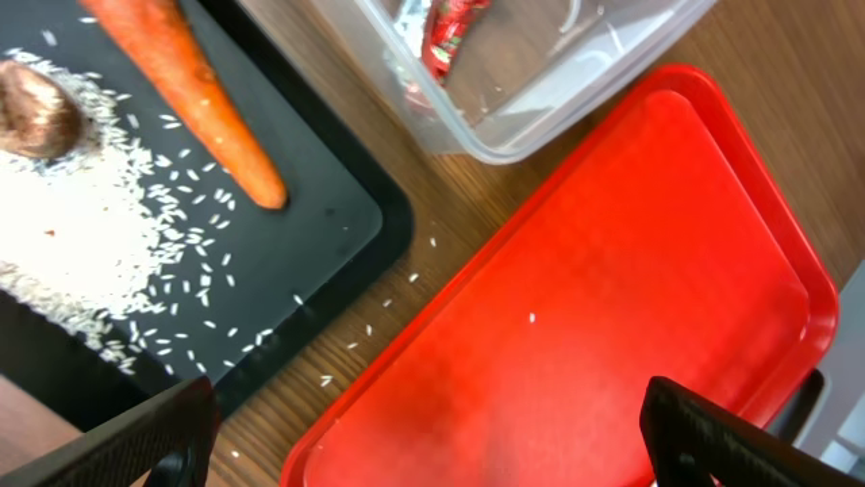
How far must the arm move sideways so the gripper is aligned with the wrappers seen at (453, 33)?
0.5 inches to the right
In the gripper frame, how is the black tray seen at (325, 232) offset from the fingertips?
2.5 inches to the left, 1.3 inches down, 6.4 inches forward
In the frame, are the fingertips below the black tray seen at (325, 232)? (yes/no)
yes
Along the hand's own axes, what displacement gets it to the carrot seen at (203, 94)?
4.3 inches to the left, 1.8 inches up, 5.8 inches forward
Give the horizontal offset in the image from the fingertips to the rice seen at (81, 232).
7.0 inches to the left
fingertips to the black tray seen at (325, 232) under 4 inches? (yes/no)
no
